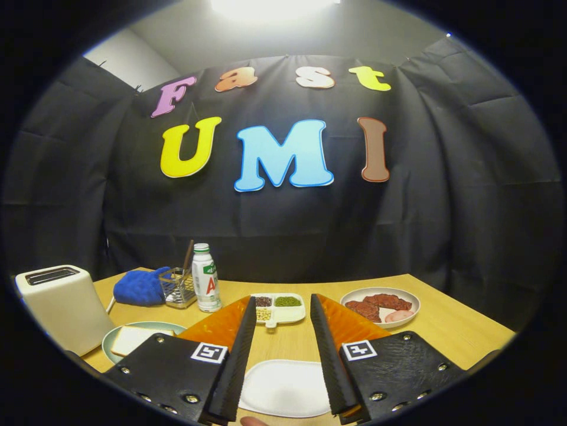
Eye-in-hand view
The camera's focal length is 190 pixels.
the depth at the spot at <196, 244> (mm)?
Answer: ~429 millimeters
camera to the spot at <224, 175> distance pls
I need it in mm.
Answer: ~709 millimeters
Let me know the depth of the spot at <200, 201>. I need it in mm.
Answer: ~712 millimeters
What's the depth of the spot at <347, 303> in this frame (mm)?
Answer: ~422 millimeters
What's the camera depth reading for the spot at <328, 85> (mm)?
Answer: ~695 millimeters
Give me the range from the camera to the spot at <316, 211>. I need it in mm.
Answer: ~661 millimeters
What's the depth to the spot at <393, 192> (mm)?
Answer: ~652 millimeters
